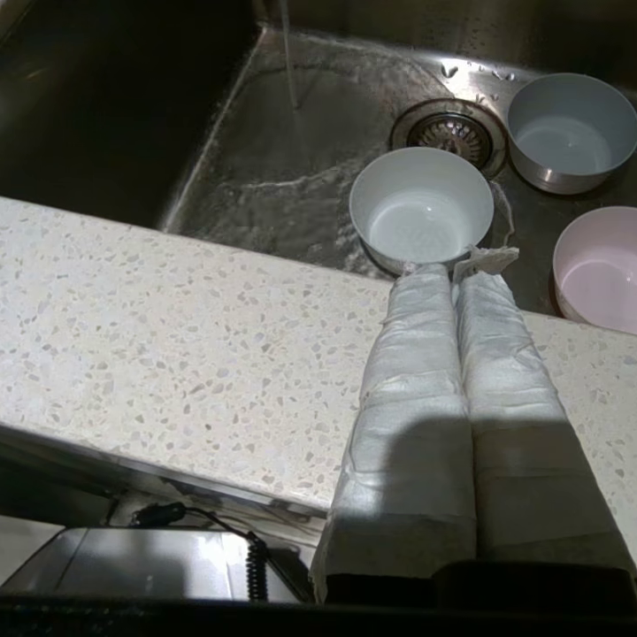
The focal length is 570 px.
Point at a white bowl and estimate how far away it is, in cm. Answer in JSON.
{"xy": [422, 209], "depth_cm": 53.3}
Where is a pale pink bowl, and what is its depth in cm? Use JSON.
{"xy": [630, 271], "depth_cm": 52.8}
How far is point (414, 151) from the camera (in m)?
0.523
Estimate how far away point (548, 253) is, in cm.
53.7
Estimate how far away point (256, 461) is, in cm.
21.2
